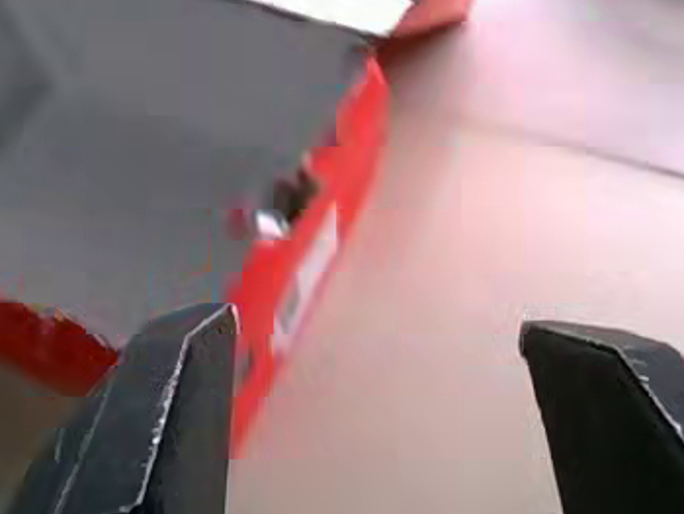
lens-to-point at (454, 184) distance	31.8 centimeters
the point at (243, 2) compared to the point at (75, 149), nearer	the point at (243, 2)
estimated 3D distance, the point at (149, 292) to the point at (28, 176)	8.1 centimeters
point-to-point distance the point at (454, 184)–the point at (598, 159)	6.2 centimeters
